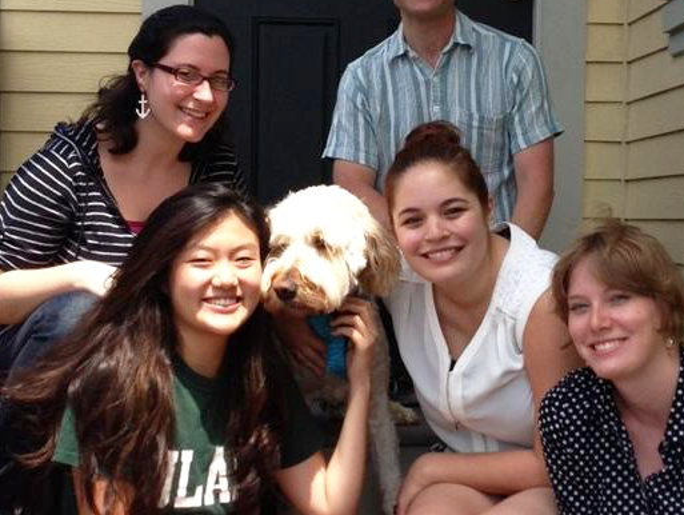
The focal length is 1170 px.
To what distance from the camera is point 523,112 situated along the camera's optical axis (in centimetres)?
376

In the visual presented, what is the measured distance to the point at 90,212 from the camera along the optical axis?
2.92 metres

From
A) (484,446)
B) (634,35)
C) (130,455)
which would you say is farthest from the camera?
(634,35)

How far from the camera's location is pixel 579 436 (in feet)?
7.67

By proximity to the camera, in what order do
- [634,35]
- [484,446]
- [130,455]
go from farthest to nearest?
[634,35] → [484,446] → [130,455]

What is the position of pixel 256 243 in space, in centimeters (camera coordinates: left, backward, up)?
(18, -247, 3)

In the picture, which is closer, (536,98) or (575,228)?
(536,98)

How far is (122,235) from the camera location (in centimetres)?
292

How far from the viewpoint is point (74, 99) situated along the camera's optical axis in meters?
4.66

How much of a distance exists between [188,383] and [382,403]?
2.01ft

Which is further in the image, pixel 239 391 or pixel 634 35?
pixel 634 35

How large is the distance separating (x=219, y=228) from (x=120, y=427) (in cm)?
44

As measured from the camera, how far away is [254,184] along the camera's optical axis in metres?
4.77

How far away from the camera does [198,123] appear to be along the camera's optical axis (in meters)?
2.92

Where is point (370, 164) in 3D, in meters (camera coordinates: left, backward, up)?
(-0.09, -3.76, 0.30)

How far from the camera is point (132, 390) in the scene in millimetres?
2305

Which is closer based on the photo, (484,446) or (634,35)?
(484,446)

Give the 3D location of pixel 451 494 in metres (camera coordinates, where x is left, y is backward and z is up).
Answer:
(-0.24, -2.58, -0.52)

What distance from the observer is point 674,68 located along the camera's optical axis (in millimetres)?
4061

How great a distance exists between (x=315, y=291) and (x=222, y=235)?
11.2 inches

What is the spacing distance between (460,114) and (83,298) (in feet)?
5.14

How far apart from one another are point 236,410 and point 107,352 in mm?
292

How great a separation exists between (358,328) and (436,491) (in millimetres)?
408
